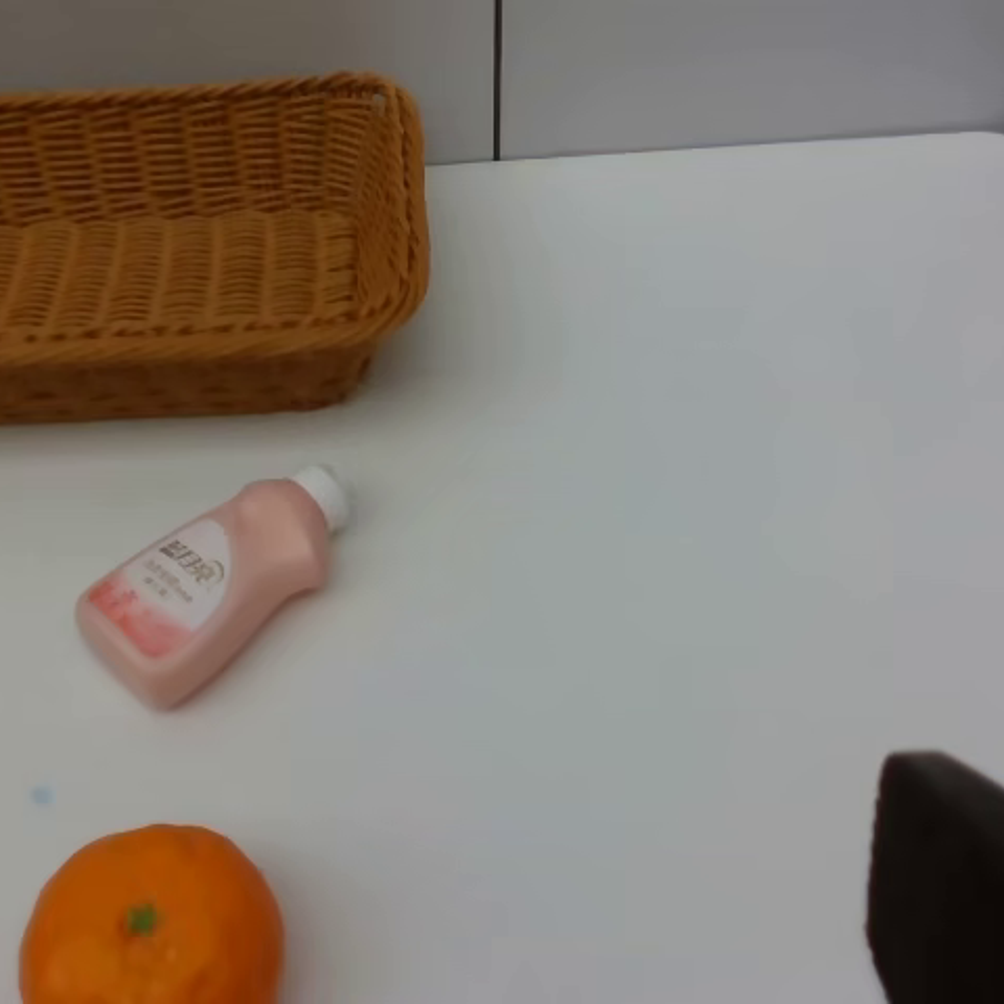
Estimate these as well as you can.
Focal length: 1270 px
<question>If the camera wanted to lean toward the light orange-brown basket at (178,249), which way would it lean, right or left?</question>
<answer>left</answer>
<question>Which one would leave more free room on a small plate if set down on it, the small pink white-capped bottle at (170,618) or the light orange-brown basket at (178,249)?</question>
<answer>the small pink white-capped bottle</answer>
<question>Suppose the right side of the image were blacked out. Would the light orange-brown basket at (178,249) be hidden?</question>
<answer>no</answer>
